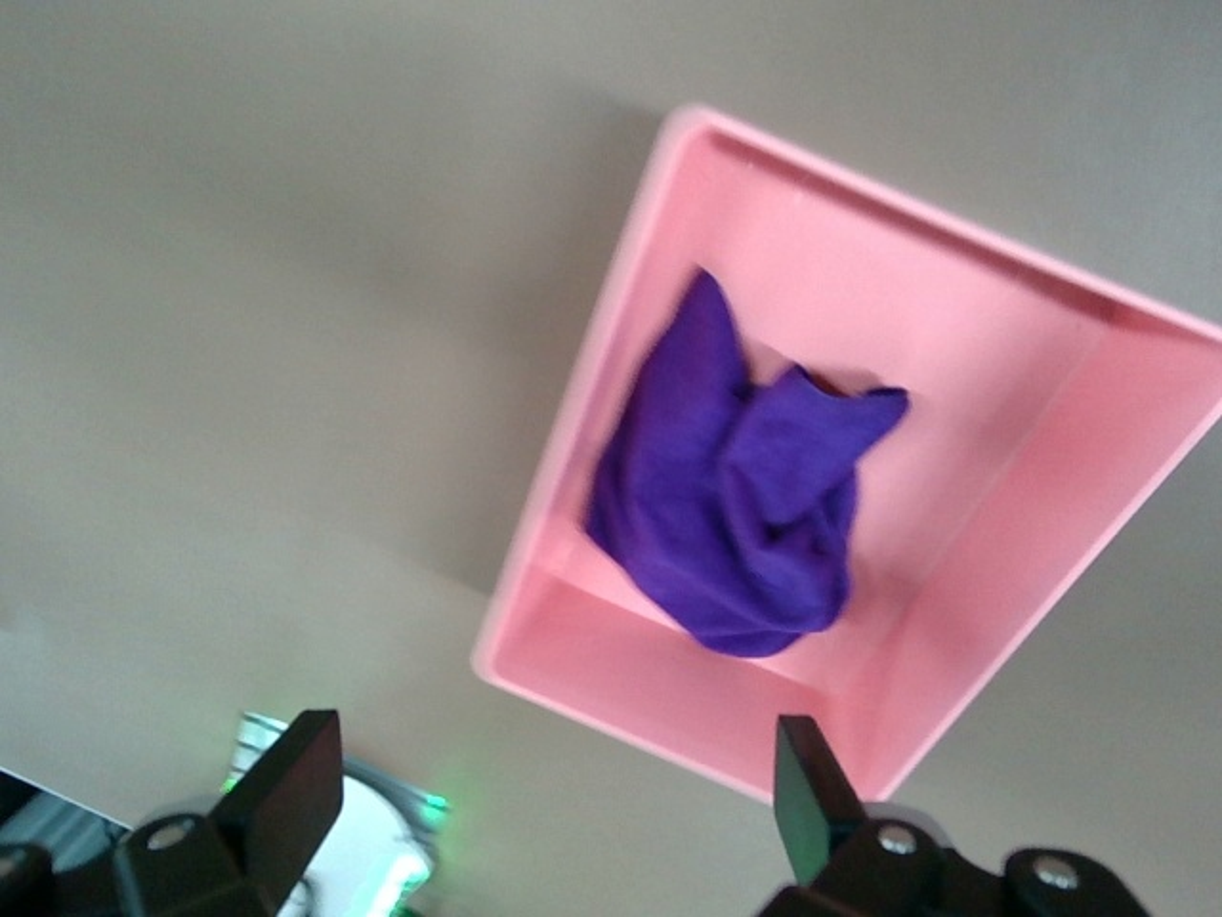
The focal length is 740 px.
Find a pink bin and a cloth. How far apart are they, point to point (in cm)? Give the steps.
Pink bin: at (594, 383), depth ≈ 34.1 cm
Cloth: at (736, 497), depth ≈ 42.1 cm
Difference in the image plane ≈ 9.6 cm
Depth difference = 42.1 − 34.1 = 8.0 cm
Distance = √(difference in the image plane² + depth difference²) = √(9.6² + 8.0²) = 12.5 cm
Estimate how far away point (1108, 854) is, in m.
0.535
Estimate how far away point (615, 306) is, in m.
0.317
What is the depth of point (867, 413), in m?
0.392
